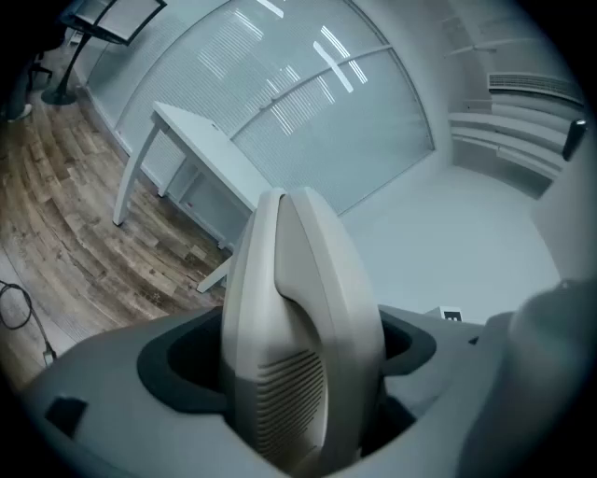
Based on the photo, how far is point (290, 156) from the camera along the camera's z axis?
3.231 ft

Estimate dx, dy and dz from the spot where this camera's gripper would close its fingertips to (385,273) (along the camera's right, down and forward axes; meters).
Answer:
(0.599, 0.188, 0.773)

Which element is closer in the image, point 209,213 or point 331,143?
point 331,143

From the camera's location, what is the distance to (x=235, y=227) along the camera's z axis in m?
1.223

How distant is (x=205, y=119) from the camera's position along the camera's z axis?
62.5 centimetres

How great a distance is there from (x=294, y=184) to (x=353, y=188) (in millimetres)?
527

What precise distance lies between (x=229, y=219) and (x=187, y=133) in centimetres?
87.3

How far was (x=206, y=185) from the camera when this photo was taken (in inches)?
38.79

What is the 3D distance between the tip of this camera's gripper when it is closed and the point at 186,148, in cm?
64.6

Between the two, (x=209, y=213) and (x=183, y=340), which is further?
(x=209, y=213)

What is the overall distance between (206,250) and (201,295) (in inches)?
16.13

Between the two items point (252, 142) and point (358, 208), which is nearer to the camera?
point (252, 142)

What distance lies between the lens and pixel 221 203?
1097 millimetres

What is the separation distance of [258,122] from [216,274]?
1.073m

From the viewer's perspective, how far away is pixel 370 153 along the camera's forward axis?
1017mm

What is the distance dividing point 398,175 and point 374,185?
11.66 inches

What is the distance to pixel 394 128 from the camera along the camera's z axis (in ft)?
2.944

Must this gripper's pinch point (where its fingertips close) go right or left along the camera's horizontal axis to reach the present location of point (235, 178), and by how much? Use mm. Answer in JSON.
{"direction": "left", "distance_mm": 281}

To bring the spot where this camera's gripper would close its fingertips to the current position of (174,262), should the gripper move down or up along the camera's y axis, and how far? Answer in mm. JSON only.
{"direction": "down", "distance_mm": 111}

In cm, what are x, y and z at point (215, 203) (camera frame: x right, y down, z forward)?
(-71.9, -30.5, 108.2)

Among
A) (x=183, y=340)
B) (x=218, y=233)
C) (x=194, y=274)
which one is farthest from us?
(x=218, y=233)

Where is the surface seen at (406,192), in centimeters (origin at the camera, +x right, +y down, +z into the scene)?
(97.8, -42.0, 107.2)

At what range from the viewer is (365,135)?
3.069 ft

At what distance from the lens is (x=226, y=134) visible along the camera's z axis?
81.4 cm

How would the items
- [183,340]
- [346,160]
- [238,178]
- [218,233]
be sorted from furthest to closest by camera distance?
[218,233], [346,160], [238,178], [183,340]

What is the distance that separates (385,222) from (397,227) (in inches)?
4.23

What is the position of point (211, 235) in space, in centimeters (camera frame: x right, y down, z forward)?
(-84.2, -2.8, 122.3)
